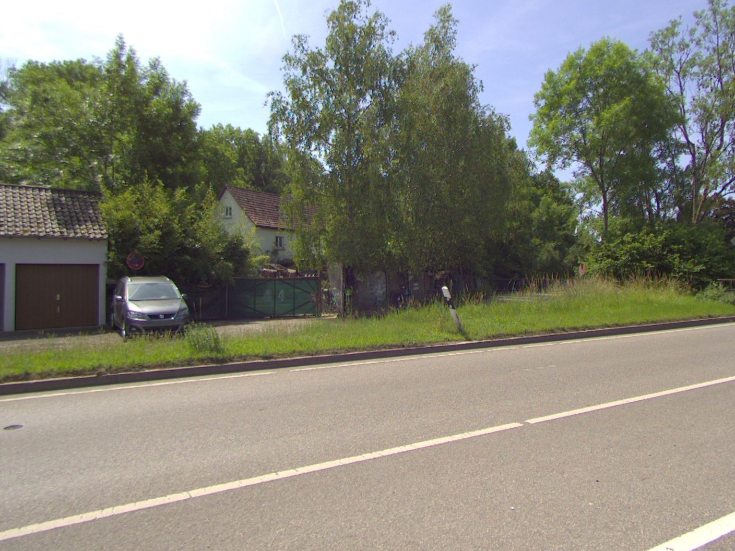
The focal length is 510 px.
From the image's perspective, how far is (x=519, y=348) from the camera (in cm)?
972

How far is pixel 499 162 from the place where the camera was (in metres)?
26.0

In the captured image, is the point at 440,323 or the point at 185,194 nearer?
the point at 440,323

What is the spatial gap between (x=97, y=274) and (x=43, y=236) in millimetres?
2013

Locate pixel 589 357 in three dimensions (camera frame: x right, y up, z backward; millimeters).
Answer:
(3748, -1324, -8730)

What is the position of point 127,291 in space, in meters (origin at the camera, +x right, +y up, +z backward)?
(-7.54, -0.50, -16.07)

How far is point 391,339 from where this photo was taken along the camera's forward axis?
9391 millimetres

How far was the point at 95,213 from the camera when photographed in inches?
744

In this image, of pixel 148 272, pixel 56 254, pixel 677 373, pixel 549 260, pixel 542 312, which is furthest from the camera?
pixel 549 260

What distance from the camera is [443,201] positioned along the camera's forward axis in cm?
2151

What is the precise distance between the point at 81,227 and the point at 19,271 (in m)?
2.31

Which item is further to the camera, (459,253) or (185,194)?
(459,253)

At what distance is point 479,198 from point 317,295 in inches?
317

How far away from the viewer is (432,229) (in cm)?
2229

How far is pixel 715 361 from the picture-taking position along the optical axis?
8453 mm

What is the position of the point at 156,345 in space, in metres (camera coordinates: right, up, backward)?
(-3.23, -1.03, -7.87)

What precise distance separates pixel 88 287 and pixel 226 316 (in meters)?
4.94

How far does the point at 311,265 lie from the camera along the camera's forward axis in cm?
2177

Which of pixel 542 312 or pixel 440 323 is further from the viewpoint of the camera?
pixel 542 312

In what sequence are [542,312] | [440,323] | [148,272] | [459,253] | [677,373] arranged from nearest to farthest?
1. [677,373]
2. [440,323]
3. [542,312]
4. [148,272]
5. [459,253]

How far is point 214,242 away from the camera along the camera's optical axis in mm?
20055

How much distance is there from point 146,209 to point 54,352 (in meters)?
13.1

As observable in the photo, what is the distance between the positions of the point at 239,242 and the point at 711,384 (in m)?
17.7
